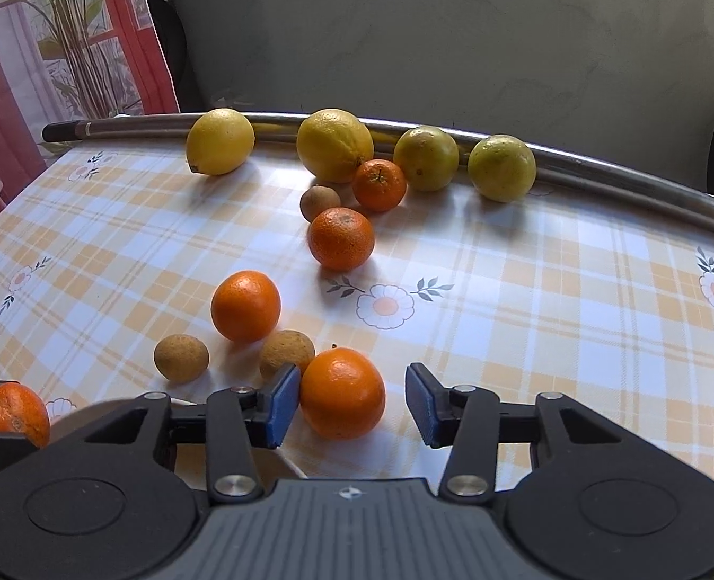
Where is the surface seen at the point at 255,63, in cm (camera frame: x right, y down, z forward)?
(-39.3, -87.4, 131.9)

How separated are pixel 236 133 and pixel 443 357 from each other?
9.33 inches

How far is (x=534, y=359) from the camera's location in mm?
182

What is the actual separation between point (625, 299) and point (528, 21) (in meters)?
1.096

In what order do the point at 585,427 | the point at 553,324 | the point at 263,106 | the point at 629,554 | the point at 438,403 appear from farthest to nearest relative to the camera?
1. the point at 263,106
2. the point at 553,324
3. the point at 438,403
4. the point at 585,427
5. the point at 629,554

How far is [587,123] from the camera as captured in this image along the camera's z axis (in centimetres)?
103.9

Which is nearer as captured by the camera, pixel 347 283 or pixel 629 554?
pixel 629 554

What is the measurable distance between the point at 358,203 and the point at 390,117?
1.193m

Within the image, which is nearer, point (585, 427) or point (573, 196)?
point (585, 427)

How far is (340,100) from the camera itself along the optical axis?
1.339 m

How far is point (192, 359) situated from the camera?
18.1 cm

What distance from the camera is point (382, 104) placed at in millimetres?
1292

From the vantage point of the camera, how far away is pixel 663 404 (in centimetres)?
15.2

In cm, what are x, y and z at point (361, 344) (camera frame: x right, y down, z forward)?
(0.2, 2.7, 20.0)

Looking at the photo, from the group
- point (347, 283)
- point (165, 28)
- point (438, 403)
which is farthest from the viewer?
point (165, 28)

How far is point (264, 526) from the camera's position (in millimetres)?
48

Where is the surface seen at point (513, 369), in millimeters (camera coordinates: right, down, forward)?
(76, 39, 180)

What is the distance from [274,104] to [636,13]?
1.353 meters

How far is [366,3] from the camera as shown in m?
1.020

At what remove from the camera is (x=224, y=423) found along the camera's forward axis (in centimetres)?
7.9

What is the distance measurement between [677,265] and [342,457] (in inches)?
9.81

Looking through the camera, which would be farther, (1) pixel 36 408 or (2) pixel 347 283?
(2) pixel 347 283

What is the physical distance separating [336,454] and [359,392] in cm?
5.1
